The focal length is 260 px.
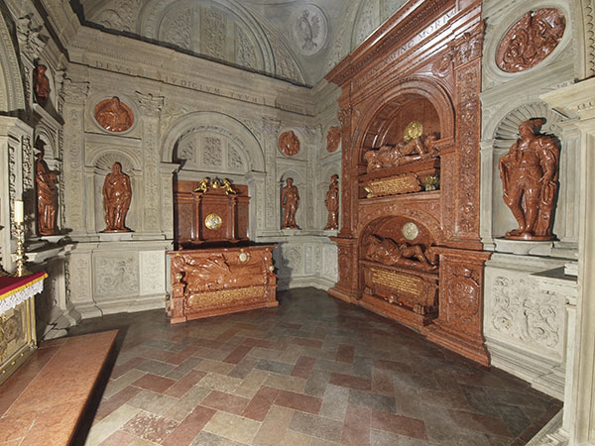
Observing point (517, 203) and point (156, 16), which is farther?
point (156, 16)

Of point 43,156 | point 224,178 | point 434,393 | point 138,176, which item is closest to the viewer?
point 434,393

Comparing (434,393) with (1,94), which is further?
(1,94)

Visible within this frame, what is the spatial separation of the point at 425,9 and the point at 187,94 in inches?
177

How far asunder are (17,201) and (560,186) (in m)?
5.76

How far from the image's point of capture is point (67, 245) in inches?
167

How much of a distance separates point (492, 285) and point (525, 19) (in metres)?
3.11

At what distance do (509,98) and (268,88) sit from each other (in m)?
4.74

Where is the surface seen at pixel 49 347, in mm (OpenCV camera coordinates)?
(-3019, 1513, 3143)

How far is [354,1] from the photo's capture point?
17.6 feet

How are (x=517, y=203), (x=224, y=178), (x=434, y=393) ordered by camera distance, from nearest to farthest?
1. (x=434, y=393)
2. (x=517, y=203)
3. (x=224, y=178)

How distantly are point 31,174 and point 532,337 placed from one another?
21.1ft

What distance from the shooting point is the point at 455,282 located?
355 centimetres

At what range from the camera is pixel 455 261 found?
11.6 ft

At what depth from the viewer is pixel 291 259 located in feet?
21.3

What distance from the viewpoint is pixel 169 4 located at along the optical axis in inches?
208

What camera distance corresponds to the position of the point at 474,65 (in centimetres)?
336

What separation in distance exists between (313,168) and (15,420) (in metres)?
6.22

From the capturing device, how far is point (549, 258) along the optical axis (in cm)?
276

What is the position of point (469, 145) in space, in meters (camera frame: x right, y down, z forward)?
(2.28, -1.03, 3.43)

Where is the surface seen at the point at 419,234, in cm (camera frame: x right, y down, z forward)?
(218, 20, 461)

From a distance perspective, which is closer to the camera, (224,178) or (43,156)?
(43,156)

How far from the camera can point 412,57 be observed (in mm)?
4191
